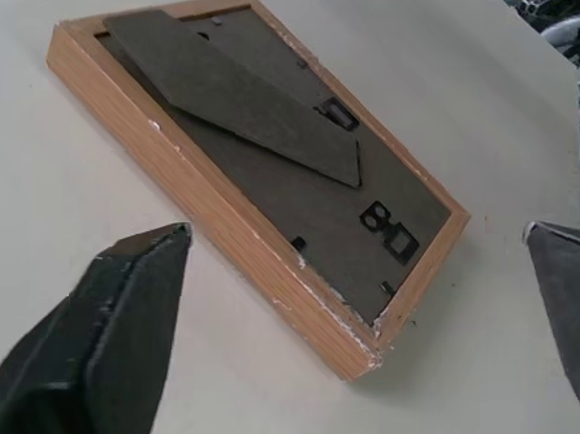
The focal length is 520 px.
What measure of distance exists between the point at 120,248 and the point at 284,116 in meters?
0.15

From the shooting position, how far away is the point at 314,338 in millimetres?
188

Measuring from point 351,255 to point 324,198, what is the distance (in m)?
0.03

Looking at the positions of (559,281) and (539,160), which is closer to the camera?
(559,281)

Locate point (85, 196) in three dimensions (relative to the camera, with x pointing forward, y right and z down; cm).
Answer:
(18.2, -7.1, -0.7)

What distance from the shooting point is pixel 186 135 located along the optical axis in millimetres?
195

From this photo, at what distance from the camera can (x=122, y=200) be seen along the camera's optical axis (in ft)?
0.62

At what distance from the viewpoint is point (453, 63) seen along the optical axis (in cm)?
39.4

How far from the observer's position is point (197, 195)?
19.2 centimetres

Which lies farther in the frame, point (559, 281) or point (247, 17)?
point (247, 17)

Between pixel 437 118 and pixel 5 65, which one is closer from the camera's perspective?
pixel 5 65

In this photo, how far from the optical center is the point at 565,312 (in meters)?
0.09

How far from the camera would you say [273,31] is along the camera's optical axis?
0.27 meters

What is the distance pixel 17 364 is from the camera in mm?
65

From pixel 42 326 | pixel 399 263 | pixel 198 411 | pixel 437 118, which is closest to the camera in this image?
pixel 42 326

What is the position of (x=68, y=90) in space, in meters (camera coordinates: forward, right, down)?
(0.203, -0.086, -0.049)

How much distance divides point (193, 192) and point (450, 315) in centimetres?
12.7

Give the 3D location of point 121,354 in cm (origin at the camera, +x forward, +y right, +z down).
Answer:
(7.0, -2.3, 1.8)

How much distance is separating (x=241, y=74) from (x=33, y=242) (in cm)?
11.4

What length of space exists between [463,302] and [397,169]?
0.236 ft

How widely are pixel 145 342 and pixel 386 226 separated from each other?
0.16 meters

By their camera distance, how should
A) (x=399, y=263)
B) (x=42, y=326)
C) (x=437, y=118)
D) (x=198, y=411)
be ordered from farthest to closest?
1. (x=437, y=118)
2. (x=399, y=263)
3. (x=198, y=411)
4. (x=42, y=326)

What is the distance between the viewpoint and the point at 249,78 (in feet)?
0.76
